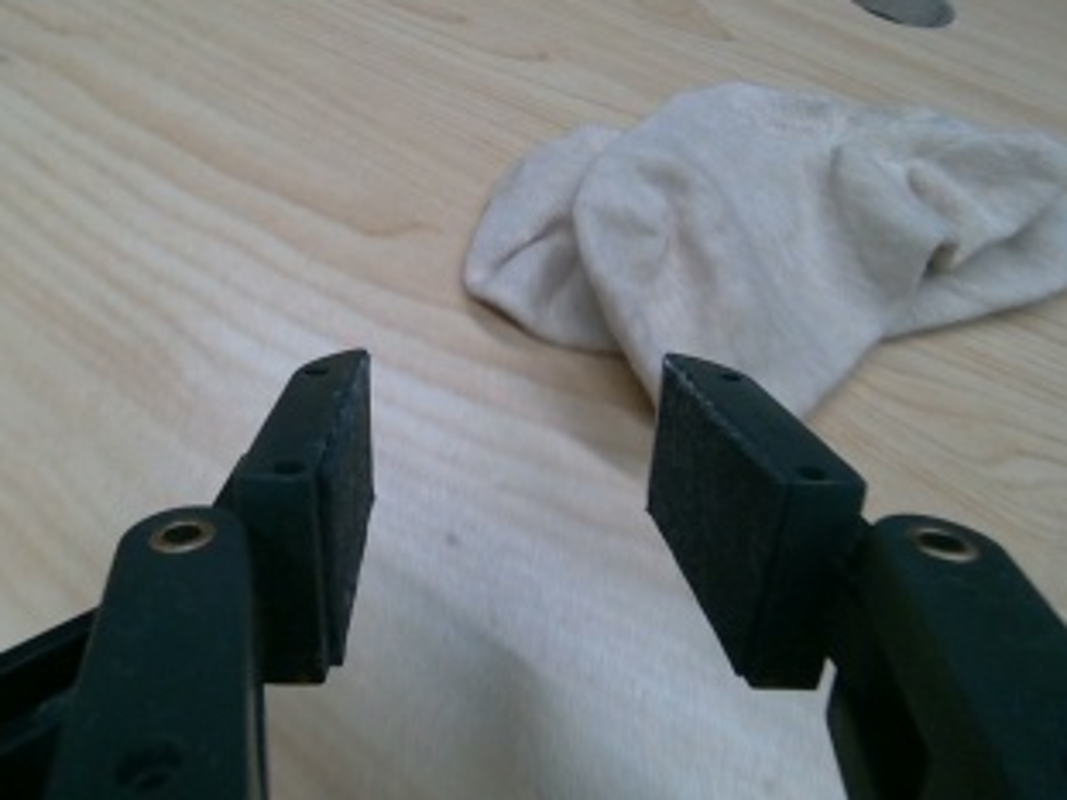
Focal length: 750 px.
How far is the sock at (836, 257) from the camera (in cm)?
20.4
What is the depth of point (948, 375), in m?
0.19
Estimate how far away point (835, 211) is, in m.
0.19
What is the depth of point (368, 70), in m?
0.23
